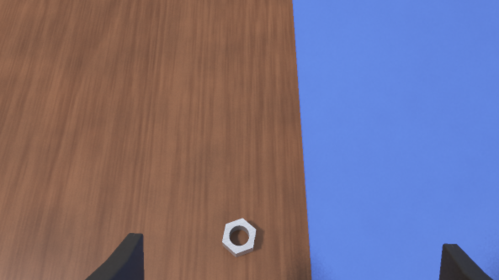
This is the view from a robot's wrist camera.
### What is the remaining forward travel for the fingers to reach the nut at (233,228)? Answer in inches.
Approx. 4.7 in.

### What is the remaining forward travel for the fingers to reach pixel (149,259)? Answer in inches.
Approx. 4.4 in.

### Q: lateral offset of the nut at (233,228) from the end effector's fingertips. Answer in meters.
0.030 m to the left.

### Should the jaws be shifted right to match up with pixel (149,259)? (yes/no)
No.

